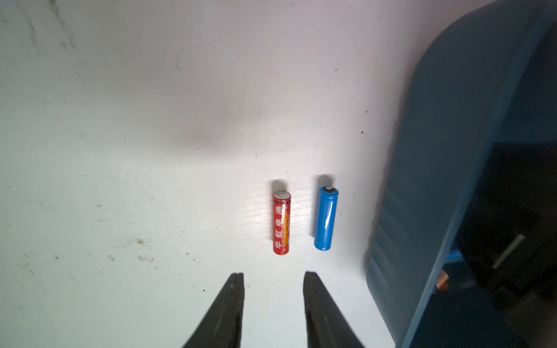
Q: How would the gripper need to translate, in its own coordinates, for its tips to touch the blue cylindrical battery at (327, 191)?
[A] 3.7 cm to the right, 1.2 cm up, 5.8 cm forward [B] 3.7 cm to the left, 1.2 cm up, 5.8 cm forward
A: A
Q: Sideways and up-down adjustment to point the claw at the red battery at (281, 196)?
A: 0.4 cm to the right, 1.1 cm up
Q: Give the along-axis distance from the fingertip plane to the red battery at (281, 196).
[A] 5.3 cm [B] 2.9 cm
A: A
